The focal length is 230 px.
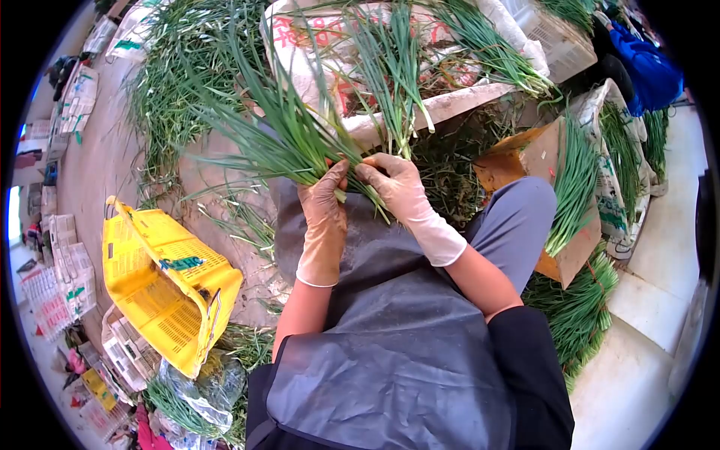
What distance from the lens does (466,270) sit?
0.33m

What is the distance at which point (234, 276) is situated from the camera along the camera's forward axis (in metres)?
0.80

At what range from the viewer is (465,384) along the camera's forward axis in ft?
0.56

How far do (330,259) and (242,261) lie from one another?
0.71 m

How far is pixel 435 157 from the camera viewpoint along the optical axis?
2.509 ft

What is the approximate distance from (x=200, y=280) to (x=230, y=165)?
0.48 meters

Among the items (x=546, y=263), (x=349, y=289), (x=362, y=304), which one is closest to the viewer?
(x=362, y=304)

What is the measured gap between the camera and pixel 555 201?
36.4cm

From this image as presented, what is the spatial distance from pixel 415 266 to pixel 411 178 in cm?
15.3

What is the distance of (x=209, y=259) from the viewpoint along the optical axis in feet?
2.46

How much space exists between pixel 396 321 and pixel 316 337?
0.11m

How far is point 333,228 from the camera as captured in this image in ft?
1.05

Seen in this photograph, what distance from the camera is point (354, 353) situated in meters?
0.23

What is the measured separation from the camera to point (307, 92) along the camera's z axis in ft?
1.34

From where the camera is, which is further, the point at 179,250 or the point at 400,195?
the point at 179,250

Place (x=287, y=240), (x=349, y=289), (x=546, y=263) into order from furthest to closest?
(x=546, y=263) → (x=287, y=240) → (x=349, y=289)

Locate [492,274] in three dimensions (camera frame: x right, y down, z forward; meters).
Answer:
(0.204, 0.074, 0.318)

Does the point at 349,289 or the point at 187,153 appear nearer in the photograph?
the point at 349,289

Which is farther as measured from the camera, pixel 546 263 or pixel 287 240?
pixel 546 263

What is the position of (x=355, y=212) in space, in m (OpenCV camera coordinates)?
(-0.015, -0.031, 0.474)

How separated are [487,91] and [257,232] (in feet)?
2.92

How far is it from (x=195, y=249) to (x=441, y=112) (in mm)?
945

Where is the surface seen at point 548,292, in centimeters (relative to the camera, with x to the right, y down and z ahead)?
(74.6, 25.9, 67.2)
